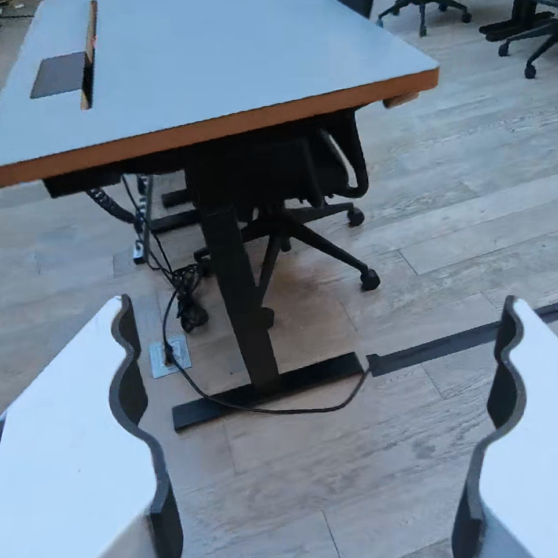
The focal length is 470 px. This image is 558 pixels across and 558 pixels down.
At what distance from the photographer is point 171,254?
6.517 feet

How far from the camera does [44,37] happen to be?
130.9cm

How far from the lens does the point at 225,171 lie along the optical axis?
91.0 cm

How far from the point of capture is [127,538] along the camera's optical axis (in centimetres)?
6.4

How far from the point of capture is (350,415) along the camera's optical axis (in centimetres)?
126.1

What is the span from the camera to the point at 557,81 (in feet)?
8.799

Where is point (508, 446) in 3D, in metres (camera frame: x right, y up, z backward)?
(0.039, -0.029, -0.073)

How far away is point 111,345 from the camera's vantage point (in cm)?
10.6

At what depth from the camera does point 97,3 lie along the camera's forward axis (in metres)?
1.548

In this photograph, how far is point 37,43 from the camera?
1.270 m
